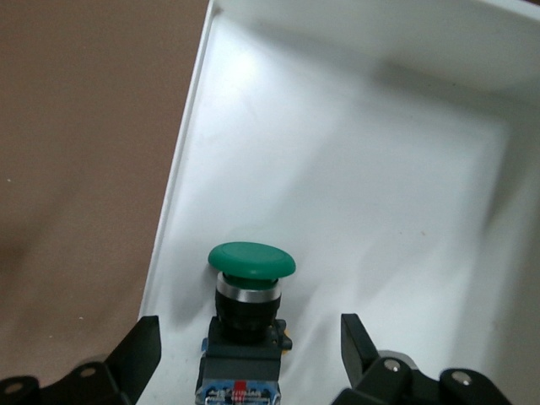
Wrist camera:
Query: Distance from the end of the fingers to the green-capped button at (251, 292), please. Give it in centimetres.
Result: 2.9
